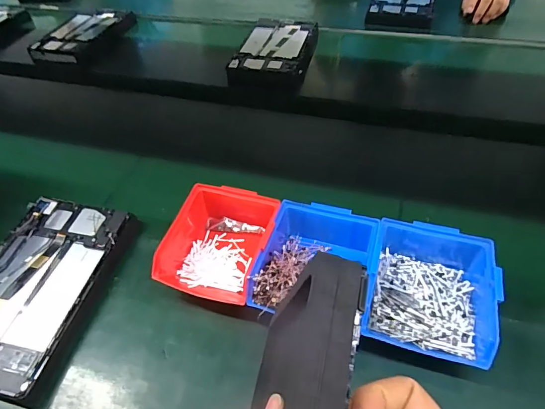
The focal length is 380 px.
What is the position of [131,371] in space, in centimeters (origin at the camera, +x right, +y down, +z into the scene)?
(-15.5, 18.3, 41.9)

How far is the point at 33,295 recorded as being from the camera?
45.4 centimetres

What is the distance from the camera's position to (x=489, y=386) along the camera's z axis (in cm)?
38.7

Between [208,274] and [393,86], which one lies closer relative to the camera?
[208,274]

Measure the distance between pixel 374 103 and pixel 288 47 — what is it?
2.357ft

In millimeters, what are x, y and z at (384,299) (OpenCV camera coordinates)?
(125, 106, 428)

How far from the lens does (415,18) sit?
903 millimetres

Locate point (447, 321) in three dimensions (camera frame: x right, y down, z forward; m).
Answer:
(0.184, 0.123, 0.405)

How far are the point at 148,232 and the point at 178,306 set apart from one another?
13.6cm

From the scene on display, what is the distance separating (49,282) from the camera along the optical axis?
1.524 ft

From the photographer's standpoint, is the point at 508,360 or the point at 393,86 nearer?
the point at 508,360

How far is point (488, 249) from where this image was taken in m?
0.414

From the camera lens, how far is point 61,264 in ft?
1.578

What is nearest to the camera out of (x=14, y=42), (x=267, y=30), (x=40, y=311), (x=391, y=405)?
(x=391, y=405)

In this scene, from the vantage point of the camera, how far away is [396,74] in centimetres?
140.2

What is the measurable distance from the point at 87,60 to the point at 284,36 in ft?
1.556

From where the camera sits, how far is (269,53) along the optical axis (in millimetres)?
817

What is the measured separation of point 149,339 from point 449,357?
322 mm

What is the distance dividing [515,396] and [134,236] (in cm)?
47.5

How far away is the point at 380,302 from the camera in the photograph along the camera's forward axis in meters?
0.427

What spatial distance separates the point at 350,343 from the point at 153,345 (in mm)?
333

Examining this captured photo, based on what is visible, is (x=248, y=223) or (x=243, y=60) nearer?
(x=248, y=223)

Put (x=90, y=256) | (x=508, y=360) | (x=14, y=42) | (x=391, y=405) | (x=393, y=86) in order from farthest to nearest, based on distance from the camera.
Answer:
1. (x=393, y=86)
2. (x=14, y=42)
3. (x=90, y=256)
4. (x=508, y=360)
5. (x=391, y=405)
